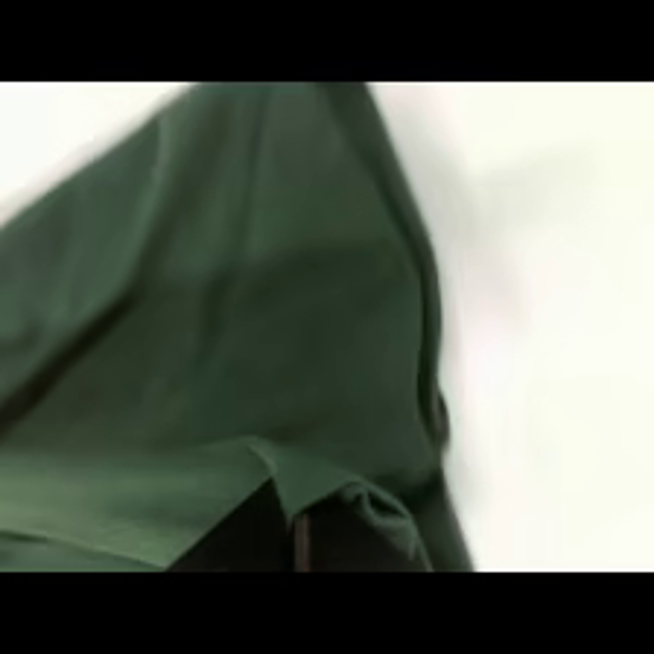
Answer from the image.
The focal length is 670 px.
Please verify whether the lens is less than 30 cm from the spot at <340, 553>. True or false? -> True
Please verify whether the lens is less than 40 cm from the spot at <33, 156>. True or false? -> True
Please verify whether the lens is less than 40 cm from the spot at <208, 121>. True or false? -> True
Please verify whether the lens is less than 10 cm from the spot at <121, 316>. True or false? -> False
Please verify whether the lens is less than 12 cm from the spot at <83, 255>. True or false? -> False
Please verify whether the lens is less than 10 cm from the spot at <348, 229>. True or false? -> False
